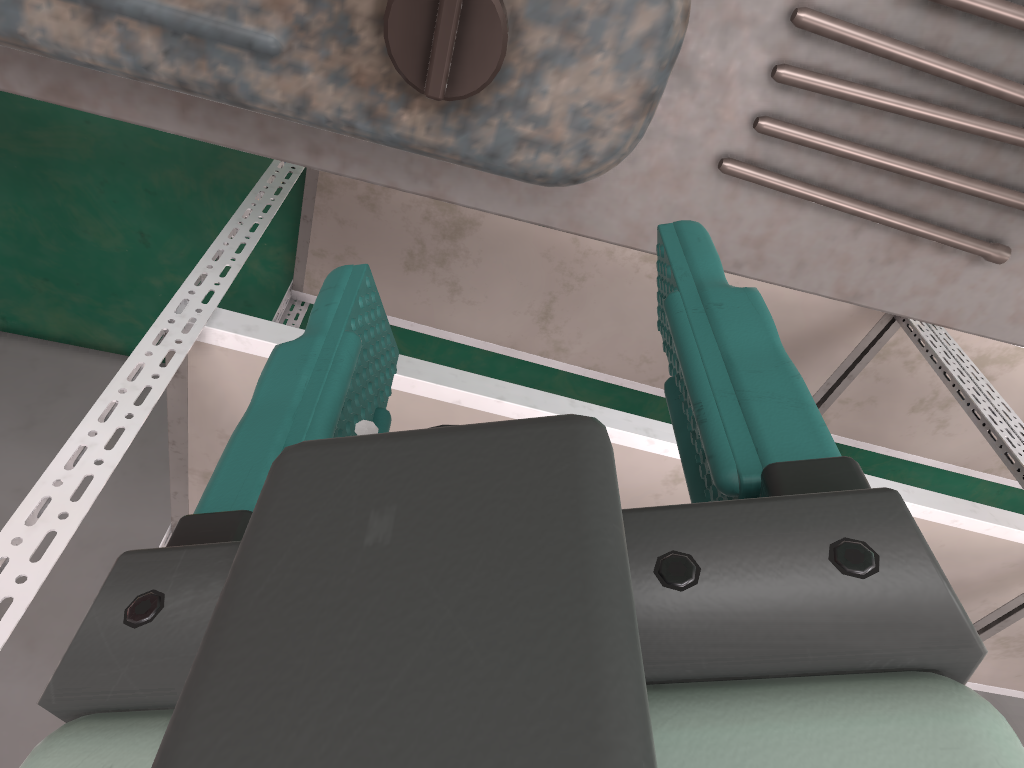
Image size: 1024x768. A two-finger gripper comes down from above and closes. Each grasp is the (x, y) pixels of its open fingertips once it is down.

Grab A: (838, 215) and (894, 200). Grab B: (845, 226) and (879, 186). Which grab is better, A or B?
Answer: B

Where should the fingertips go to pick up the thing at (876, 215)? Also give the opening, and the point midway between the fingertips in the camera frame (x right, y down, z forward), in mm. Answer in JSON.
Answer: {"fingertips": [[850, 230], [883, 184]], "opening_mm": 31, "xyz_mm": [213, -106, 385]}

